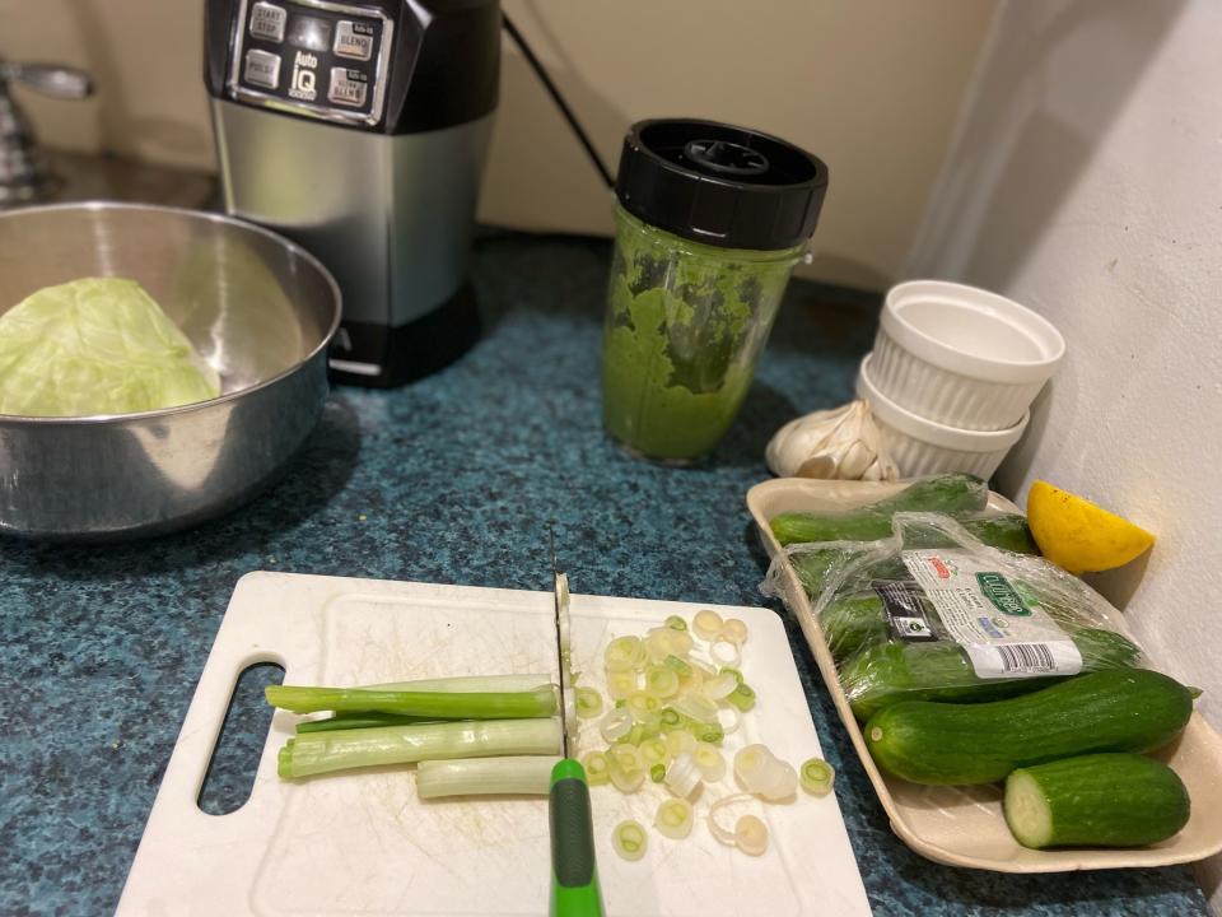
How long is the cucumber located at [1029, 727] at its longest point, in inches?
5.5
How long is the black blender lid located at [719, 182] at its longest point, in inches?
4.0
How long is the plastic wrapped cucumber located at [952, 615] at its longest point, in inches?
6.8
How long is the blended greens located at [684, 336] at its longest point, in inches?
4.6
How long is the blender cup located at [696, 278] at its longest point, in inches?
7.0
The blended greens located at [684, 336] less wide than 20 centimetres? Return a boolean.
True
